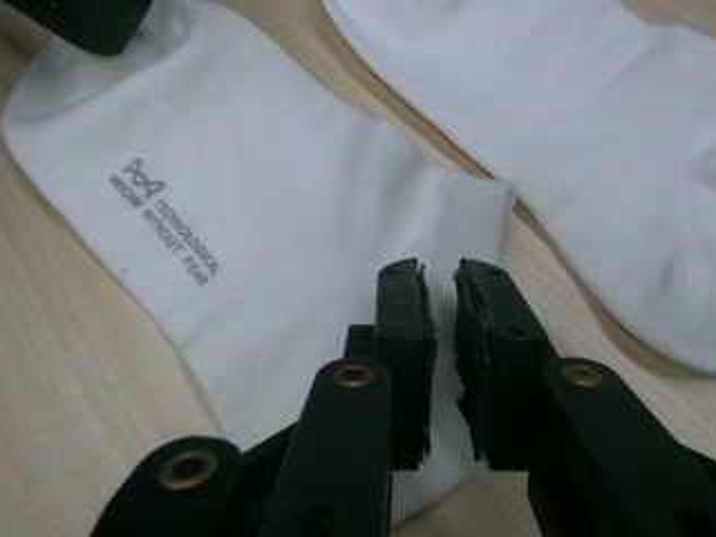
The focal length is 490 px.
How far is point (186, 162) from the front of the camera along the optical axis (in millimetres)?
148

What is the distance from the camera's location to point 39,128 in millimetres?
155

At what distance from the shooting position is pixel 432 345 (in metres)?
0.075

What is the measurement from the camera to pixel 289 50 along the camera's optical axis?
162 millimetres

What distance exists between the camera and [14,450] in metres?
0.120

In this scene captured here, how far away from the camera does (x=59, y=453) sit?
118 millimetres

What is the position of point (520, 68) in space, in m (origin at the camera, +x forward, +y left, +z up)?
(0.149, -0.051, 0.063)

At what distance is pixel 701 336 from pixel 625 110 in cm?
6.9

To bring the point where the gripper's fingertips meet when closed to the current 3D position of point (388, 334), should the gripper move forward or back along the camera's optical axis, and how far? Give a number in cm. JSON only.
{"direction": "back", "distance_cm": 3.8}

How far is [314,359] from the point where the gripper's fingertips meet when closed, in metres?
0.033

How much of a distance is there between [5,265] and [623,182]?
0.564 feet

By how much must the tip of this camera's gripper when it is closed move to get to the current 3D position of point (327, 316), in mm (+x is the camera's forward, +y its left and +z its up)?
(12, 25, -6)

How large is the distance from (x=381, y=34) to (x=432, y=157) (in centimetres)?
5.2

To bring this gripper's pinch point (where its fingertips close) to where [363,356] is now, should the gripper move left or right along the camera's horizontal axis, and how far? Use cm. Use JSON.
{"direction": "left", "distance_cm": 1.7}

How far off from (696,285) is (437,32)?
0.360ft

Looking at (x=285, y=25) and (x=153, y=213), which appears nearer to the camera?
(x=153, y=213)

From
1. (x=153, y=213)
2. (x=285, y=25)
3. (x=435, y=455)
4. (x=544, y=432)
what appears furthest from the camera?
(x=285, y=25)

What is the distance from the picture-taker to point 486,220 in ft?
0.394

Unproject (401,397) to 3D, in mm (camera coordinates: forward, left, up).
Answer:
(74, -7, -20)

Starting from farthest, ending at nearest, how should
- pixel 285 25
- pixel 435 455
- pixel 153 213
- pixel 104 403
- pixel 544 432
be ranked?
pixel 285 25 → pixel 153 213 → pixel 104 403 → pixel 435 455 → pixel 544 432

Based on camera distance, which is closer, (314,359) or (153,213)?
(314,359)

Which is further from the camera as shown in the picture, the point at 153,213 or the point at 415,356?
the point at 153,213

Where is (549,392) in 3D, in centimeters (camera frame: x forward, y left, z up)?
(6.4, -2.6, -1.7)

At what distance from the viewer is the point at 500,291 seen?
0.270ft

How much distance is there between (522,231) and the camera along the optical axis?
0.416ft

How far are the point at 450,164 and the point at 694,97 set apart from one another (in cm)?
7.7

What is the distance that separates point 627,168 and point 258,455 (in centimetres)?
12.3
